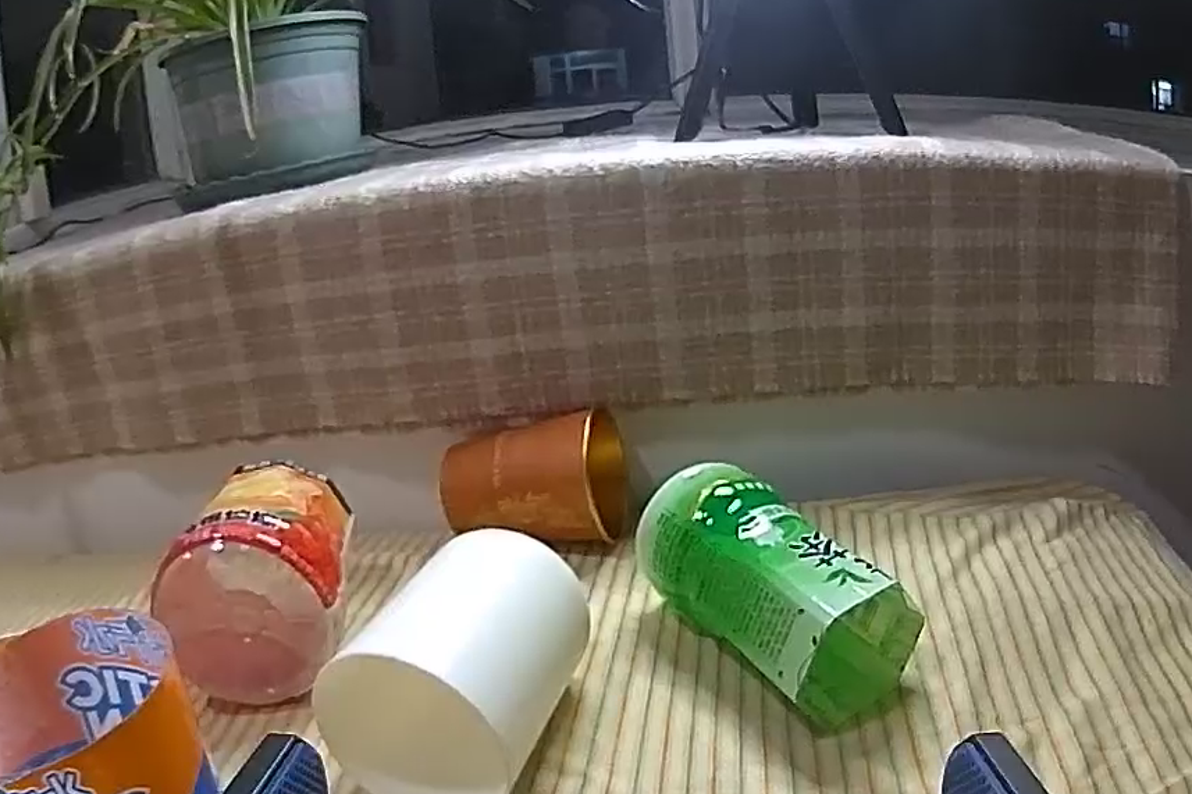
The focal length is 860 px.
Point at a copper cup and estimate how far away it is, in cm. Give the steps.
Pixel: (554, 477)
Edge pixels: (440, 476), (626, 476)
Span in pixels = 626 - 440 = 186 px
Real span ≈ 9.5 cm
Distance = focal length × real span / span in pixels = 860 × 9.5 / 186 = 43.9 cm
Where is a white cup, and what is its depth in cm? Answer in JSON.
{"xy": [430, 709], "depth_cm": 25.2}
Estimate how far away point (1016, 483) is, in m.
0.45
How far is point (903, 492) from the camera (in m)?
0.46
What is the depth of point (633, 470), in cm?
46.0
